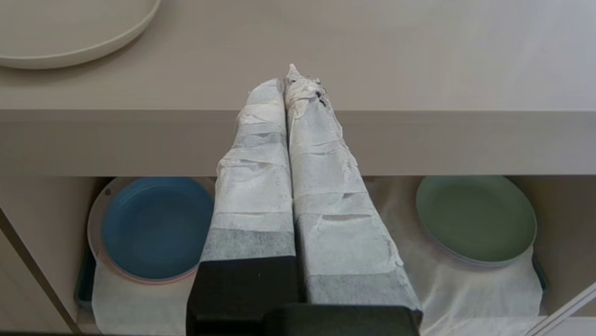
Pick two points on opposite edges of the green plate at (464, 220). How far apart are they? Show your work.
True size ≈ 17.9 cm
Edge pixels: (420, 220), (535, 220)
Apparent size = 535 - 420 = 115 px
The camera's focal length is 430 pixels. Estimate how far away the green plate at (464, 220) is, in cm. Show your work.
Distance = focal length * true size / apparent size = 430 * 17.9 / 115 = 66.9 cm
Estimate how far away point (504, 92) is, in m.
0.36
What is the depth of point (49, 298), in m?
0.56
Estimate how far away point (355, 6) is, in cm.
45.2
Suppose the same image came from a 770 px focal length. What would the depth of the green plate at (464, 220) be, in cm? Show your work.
Distance = focal length * true size / apparent size = 770 * 17.9 / 115 = 119.9 cm
